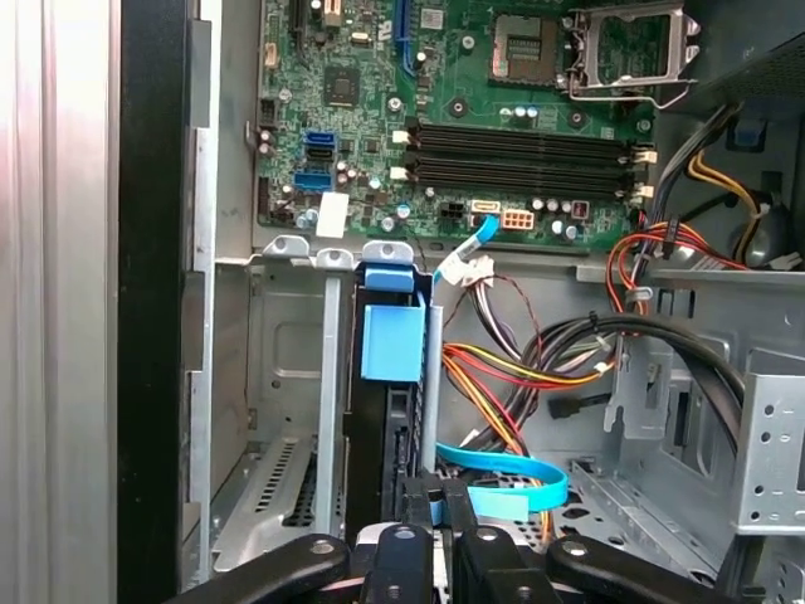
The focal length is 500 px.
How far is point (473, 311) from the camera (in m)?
0.33
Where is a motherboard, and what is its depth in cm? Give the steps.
Position in the image: (425, 110)
Opposite edges: (258, 125), (652, 125)
Apparent size = 652 − 258 = 394 px
Real size ≈ 24.2 cm
Depth = focal length × real size ÷ apparent size = 500 × 24.2 ÷ 394 = 30.7 cm
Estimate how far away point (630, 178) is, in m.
0.30
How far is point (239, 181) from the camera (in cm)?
27.0
